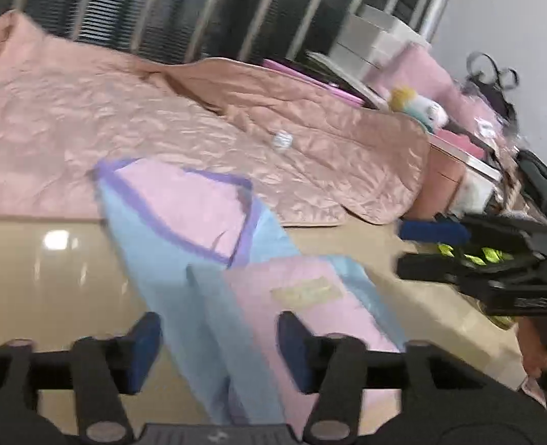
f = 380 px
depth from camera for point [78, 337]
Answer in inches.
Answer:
Its depth is about 6.8 in.
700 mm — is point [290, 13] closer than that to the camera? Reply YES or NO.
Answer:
NO
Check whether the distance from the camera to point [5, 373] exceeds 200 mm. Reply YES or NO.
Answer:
NO
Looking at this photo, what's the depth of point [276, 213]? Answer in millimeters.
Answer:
I'd say 405 mm.
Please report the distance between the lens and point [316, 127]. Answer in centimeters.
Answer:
Approximately 71.9 cm.
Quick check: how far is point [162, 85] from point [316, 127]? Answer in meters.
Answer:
I'd say 0.318 m.
